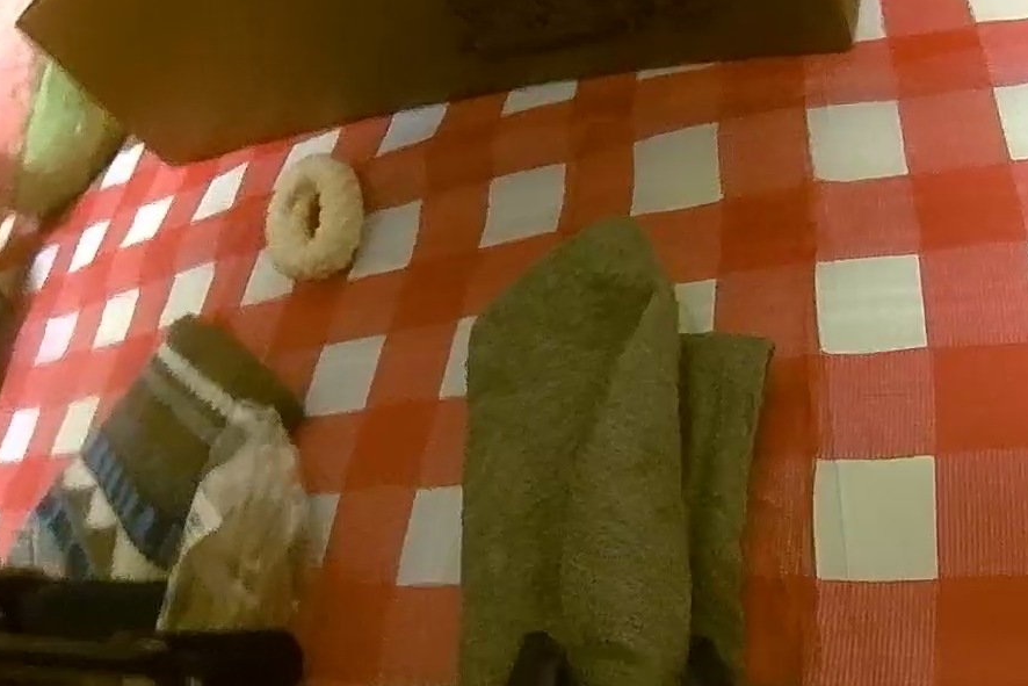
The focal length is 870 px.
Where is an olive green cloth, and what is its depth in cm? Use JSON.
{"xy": [639, 449], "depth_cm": 15.0}
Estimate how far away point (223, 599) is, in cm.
19.8
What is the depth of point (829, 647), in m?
0.17
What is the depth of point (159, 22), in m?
0.28
